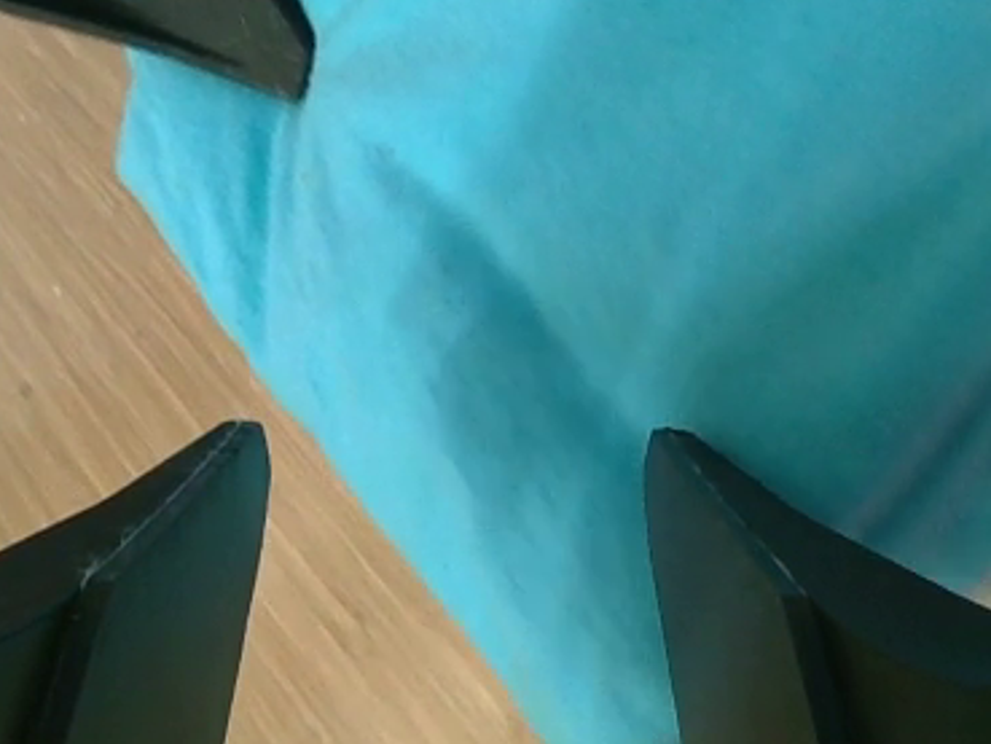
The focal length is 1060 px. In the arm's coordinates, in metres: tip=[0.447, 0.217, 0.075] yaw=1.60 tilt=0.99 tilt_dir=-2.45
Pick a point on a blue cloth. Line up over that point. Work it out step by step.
Blue cloth: pixel (820, 89)
Spot straight below the gripper: (531, 428)
Gap right in the picture ≈ 0.041 m
Gap up in the picture ≈ 0.050 m
Picture right, in the arm's axes = (cos(yaw), sin(yaw)) = (cos(1.60), sin(1.60)) = (-0.029, 1.000)
Picture up, in the arm's axes = (-sin(yaw), cos(yaw)) = (-1.000, -0.029)
Move = gap right × picture right + gap up × picture up = 0.041 × (-0.029, 1.000) + 0.050 × (-1.000, -0.029) = (-0.051, 0.040) m
Target = tip + move = (0.447, 0.217) + (-0.051, 0.040) = (0.396, 0.257) m
Length of the move = √((-0.051)² + 0.040²) = 0.065 m
Already lined up (within 0.02 m)? 0.065 ≥ 0.02, so no
